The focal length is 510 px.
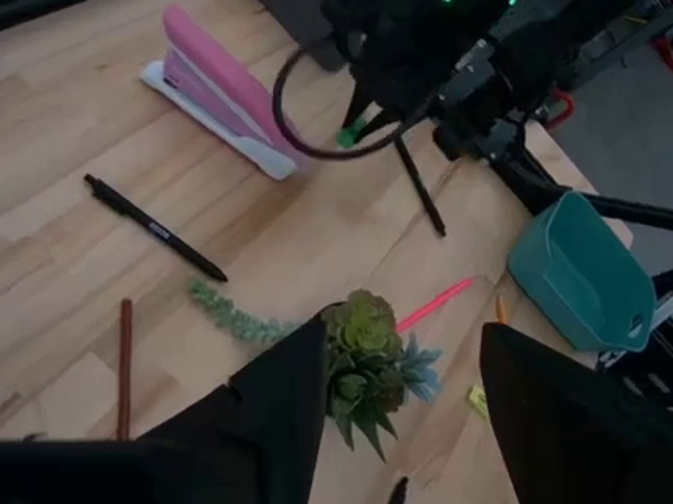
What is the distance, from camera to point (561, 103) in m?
2.331

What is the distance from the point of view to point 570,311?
623mm

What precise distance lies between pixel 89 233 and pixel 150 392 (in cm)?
13.9

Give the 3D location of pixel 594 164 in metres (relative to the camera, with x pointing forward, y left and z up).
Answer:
(2.690, -1.411, 0.479)

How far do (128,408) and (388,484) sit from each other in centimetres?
24.3

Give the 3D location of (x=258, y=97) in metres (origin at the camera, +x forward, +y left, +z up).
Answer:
(0.476, 0.072, 0.143)

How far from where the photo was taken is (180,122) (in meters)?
0.502

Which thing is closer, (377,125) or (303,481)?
(303,481)

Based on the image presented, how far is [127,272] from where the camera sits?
427mm

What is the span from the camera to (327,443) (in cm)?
45.4

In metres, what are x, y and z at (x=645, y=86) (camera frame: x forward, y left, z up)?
(3.444, -2.182, 1.168)

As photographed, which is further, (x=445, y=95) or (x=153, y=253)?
(x=445, y=95)

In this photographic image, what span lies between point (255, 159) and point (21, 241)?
216 millimetres

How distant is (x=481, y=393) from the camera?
1.840 ft

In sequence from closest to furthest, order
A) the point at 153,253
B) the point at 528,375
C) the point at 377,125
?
the point at 528,375 < the point at 153,253 < the point at 377,125

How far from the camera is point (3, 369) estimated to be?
36.1 cm

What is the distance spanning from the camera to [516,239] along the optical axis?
0.697m

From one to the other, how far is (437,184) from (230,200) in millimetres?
286

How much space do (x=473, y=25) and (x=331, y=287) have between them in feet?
0.894

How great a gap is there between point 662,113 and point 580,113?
1.117 meters

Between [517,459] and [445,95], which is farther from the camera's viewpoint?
[445,95]

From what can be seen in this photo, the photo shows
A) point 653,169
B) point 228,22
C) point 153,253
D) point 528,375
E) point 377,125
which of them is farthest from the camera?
point 653,169

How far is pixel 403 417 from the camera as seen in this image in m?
0.503
